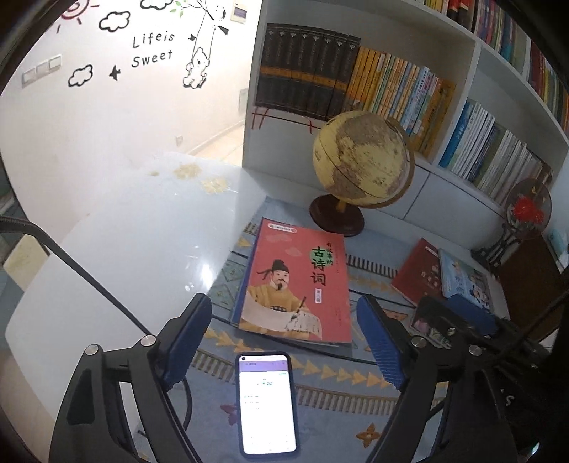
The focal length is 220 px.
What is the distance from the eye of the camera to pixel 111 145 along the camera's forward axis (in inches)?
41.05

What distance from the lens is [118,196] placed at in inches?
18.02

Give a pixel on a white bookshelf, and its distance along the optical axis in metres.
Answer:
(445, 171), 0.446 metres

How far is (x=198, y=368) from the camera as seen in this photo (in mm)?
251

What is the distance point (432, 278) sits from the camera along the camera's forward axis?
0.416m

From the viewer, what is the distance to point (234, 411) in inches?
8.58

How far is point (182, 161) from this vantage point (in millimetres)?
605

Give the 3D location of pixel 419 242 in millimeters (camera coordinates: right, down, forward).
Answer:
(366, 13, 502)

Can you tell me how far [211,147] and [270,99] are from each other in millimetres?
2110

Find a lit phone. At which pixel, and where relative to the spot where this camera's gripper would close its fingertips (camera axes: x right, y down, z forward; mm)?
[267,402], offset (-20, 184, 97)

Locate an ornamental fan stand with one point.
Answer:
[523, 217]

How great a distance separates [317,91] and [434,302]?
0.497m

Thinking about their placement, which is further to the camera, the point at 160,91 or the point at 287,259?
the point at 160,91

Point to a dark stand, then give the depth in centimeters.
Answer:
[336,218], 48.9 centimeters

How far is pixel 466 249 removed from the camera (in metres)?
0.542

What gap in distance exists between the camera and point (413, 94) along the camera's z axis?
0.375m

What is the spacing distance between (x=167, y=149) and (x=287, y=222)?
5.750 feet

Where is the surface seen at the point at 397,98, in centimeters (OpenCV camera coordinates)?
(28.0, -33.7, 40.0)

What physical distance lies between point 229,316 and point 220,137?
263.3cm

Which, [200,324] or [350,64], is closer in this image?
[200,324]

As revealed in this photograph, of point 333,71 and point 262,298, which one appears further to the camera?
point 333,71
